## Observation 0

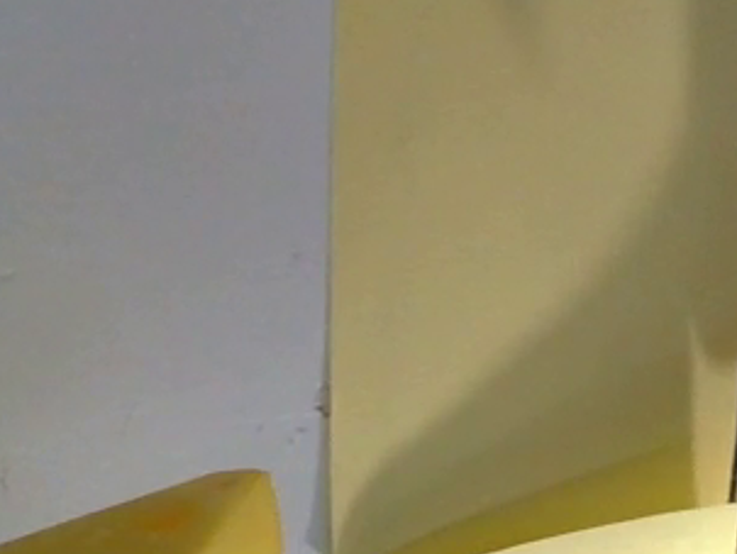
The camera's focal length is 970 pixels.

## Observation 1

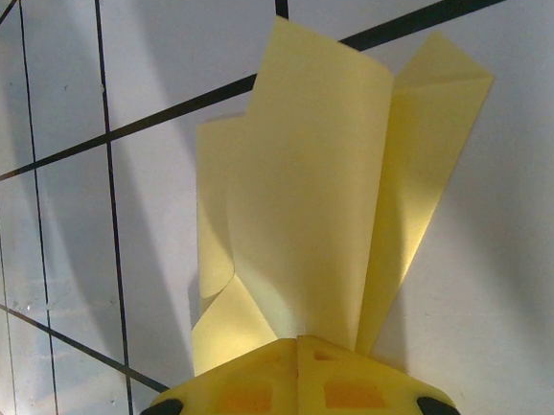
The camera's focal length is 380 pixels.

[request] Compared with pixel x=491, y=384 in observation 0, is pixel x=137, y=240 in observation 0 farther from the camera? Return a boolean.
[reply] false
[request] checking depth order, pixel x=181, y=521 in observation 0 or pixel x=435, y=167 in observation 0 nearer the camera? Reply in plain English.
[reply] Should be pixel x=181, y=521 in observation 0.
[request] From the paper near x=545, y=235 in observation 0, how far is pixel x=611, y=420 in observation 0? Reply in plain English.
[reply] My estimate is 41 mm.
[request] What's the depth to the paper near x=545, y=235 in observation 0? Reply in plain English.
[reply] Roughly 156 mm from the viewpoint.
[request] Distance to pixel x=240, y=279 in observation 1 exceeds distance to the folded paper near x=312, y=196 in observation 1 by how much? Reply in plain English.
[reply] Close to 21 mm.
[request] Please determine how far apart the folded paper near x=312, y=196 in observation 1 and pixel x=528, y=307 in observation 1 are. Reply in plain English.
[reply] It's about 45 mm.
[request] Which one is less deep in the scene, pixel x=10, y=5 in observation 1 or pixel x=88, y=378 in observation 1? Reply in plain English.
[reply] Pixel x=88, y=378 in observation 1 is closest.
